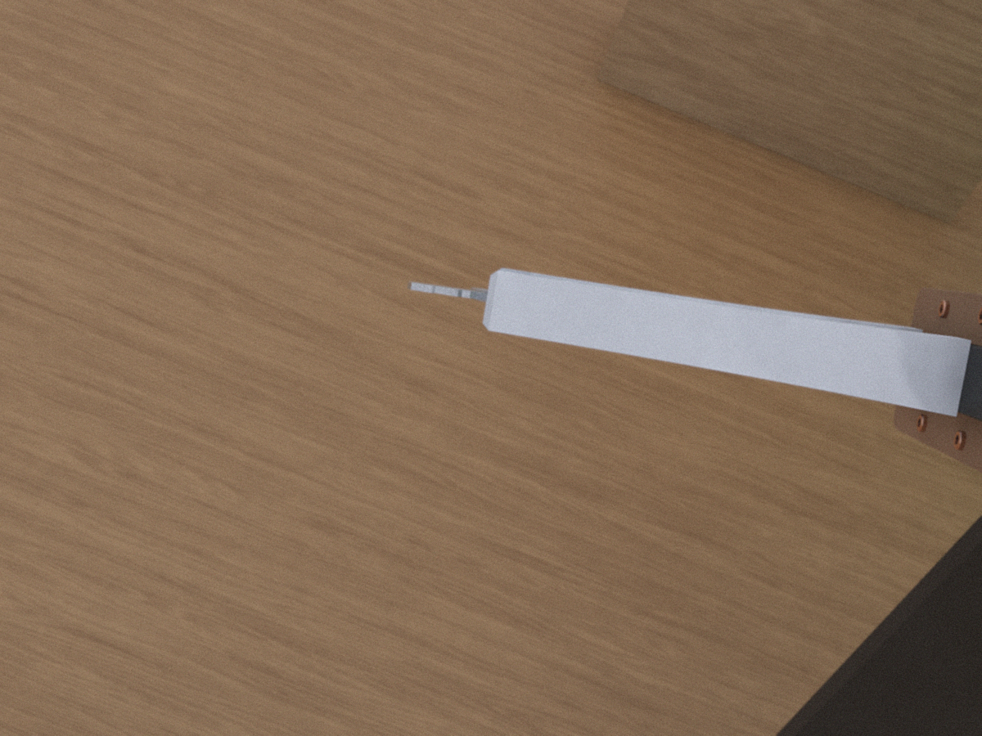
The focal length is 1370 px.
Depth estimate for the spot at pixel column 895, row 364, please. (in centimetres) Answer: About 34 centimeters
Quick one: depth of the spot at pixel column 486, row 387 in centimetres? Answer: About 183 centimeters
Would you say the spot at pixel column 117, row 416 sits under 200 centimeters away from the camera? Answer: Yes
